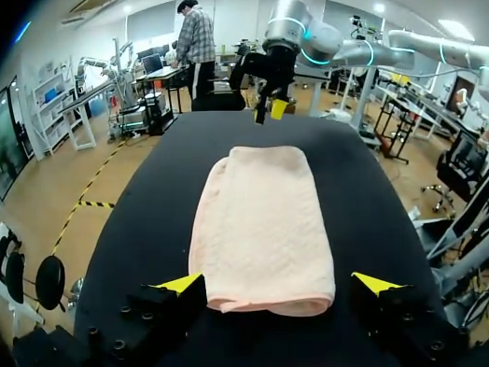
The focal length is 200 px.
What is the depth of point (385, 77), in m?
3.247
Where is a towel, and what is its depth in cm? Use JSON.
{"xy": [259, 245], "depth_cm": 27.4}
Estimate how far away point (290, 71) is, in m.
0.360
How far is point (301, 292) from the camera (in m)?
0.219
